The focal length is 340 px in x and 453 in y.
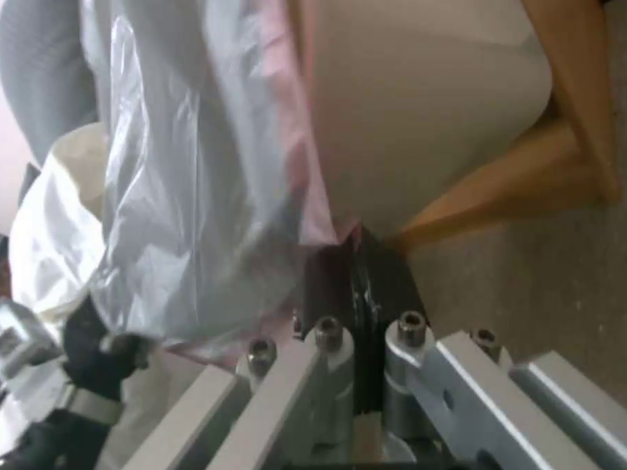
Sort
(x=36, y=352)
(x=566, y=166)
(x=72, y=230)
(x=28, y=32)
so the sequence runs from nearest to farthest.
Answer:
(x=36, y=352)
(x=72, y=230)
(x=566, y=166)
(x=28, y=32)

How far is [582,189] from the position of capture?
0.495 metres

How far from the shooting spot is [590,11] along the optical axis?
530mm

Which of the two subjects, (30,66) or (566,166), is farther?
(30,66)

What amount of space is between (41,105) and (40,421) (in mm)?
573

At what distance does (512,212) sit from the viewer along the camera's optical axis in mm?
583

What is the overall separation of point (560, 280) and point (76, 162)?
2.203 feet

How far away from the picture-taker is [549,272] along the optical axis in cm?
52.9

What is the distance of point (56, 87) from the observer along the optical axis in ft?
1.959

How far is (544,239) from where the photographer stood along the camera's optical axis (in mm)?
549

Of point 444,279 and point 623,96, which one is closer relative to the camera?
point 623,96

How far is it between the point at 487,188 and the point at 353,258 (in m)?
0.552

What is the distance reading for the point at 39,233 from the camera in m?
0.381

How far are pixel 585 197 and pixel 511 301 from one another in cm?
16.2

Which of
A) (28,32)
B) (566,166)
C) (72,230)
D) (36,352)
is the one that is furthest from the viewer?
(28,32)

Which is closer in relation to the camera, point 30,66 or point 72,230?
point 72,230

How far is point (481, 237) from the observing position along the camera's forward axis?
638mm

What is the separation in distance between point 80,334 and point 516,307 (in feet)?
1.959

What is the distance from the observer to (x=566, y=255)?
516mm

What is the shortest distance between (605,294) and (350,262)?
525 millimetres

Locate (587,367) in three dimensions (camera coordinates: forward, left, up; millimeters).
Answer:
(460, -384, -139)

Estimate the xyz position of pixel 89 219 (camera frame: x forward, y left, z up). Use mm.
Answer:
(362, 239, 12)

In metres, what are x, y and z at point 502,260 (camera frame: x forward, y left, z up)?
(0.594, -0.338, -0.034)
